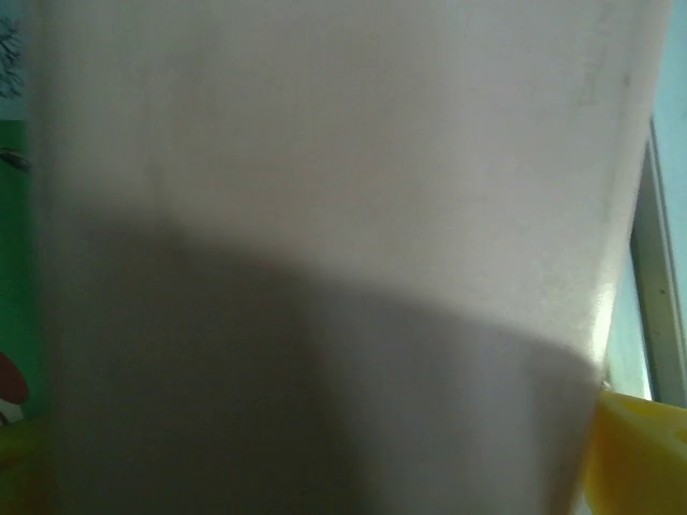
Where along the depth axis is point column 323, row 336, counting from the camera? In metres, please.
about 0.080 m
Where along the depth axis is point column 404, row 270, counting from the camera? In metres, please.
about 0.081 m
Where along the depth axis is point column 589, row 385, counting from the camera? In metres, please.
about 0.084 m
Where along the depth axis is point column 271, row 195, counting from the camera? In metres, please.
about 0.079 m
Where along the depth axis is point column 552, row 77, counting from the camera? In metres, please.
about 0.084 m
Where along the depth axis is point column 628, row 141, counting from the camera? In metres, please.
about 0.086 m
